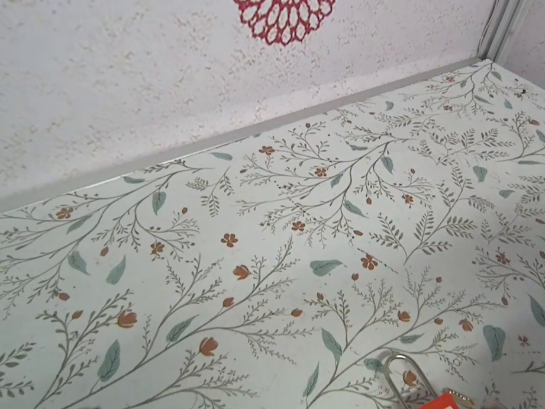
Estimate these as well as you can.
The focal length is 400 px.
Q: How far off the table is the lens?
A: The camera is at 31.1 cm.
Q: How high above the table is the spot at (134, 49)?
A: Its height is 10.7 cm.
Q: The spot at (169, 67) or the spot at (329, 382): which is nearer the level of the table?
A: It's the spot at (329, 382).
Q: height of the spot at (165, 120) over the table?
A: Its height is 1.6 cm.
